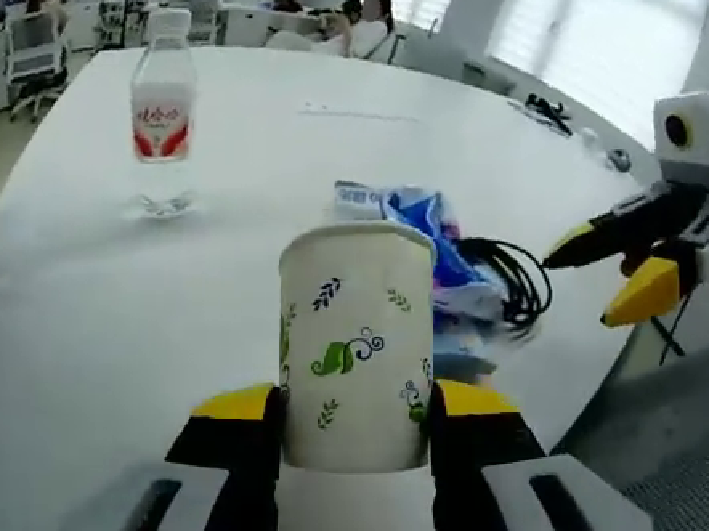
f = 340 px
> Across, is the white paper cup bigger than 3 inches?
no
> Work out how far the white table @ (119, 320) is from the camera's viewpoint.
approximately 7.4 inches
